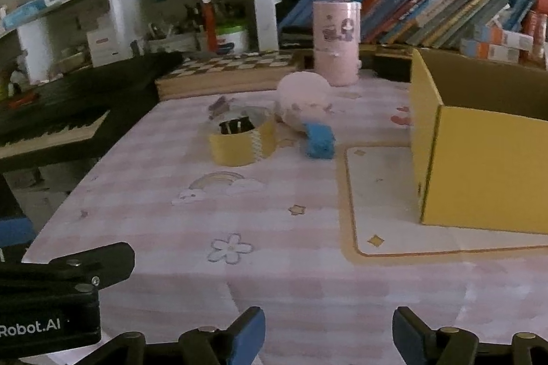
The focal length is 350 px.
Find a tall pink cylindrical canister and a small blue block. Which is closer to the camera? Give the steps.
Tall pink cylindrical canister: pixel (336, 44), depth ~ 55.7 cm
Small blue block: pixel (319, 142), depth ~ 39.1 cm
Depths: 39.1 < 55.7
Closer: small blue block
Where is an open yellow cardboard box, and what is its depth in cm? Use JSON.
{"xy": [527, 163], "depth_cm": 25.2}
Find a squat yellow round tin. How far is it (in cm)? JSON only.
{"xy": [241, 145], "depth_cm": 38.5}
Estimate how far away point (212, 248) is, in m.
0.30
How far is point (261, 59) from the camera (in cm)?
62.5
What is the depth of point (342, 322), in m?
0.30
